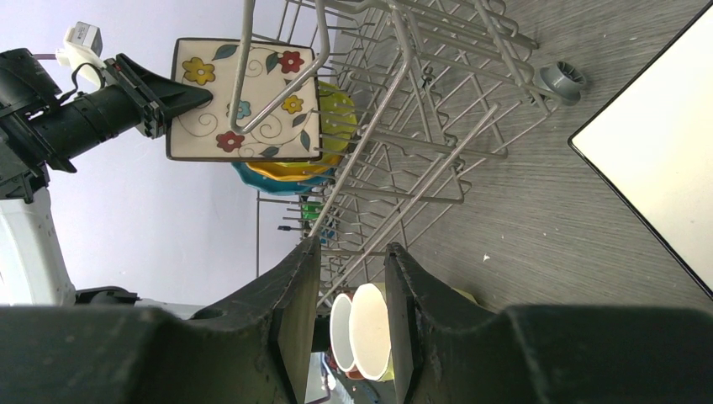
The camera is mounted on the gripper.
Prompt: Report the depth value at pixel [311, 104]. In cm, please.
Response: Close to 55.2 cm.

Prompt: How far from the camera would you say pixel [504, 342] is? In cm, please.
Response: About 3.6 cm.

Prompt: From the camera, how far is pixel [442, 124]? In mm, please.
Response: It's roughly 434 mm from the lens.

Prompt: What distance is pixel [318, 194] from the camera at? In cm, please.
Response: Roughly 67.4 cm from the viewpoint.

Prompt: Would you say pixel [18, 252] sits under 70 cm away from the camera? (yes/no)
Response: Yes.

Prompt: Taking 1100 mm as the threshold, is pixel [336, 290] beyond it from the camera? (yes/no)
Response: No.

